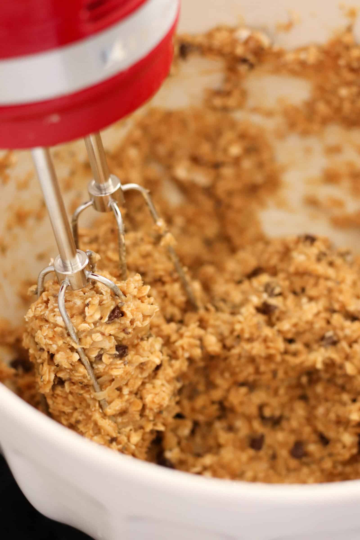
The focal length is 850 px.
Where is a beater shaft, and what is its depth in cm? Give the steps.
Location: (55, 208)
Opposite edges: (39, 147), (72, 269)
Span in pixels = √((72 − 39)² + (269 − 147)²) = 126 px
True span ≈ 4.9 cm
Distance = focal length × true span ÷ span in pixels = 850 × 4.9 ÷ 126 = 33.1 cm
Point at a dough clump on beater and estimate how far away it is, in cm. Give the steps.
Location: (109, 362)
Opposite edges: (56, 281), (145, 456)
Span in pixels = √((145 − 56)² + (456 − 281)²) = 196 px
True span ≈ 9.0 cm
Distance = focal length × true span ÷ span in pixels = 850 × 9.0 ÷ 196 = 39.0 cm
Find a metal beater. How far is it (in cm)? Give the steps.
Location: (68, 249)
Opposite edges: (86, 137), (103, 407)
Span in pixels = √((103 − 86)² + (407 − 137)²) = 271 px
True span ≈ 11.6 cm
Distance = focal length × true span ÷ span in pixels = 850 × 11.6 ÷ 271 = 36.4 cm
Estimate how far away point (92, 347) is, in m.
0.378
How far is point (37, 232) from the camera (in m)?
0.486
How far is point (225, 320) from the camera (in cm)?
47.5
